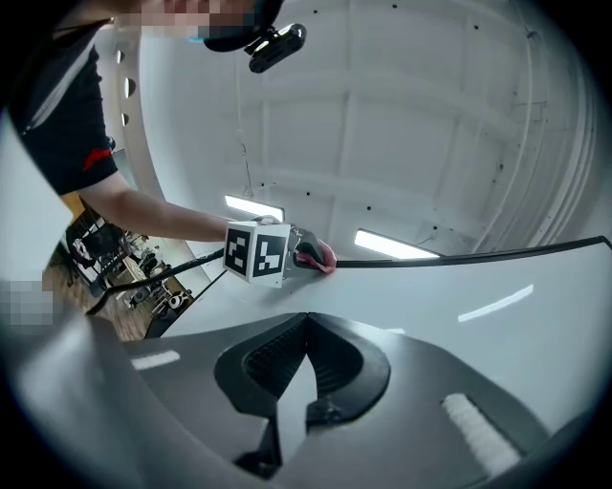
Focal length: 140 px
Tell me how much more distant the surface at [251, 149] is than the surface at [273, 260]. A rough figure will do. -> 7 ft
From where the camera stands, is the surface at [399, 239] or the surface at [359, 128] closer? -> The surface at [359, 128]
Straight-line distance, the surface at [359, 128] to the surface at [399, 239]? A rough figure will do. -> 6 ft
Which is closer to the camera if you compare the surface at [289, 174] and the surface at [298, 116]? -> The surface at [298, 116]
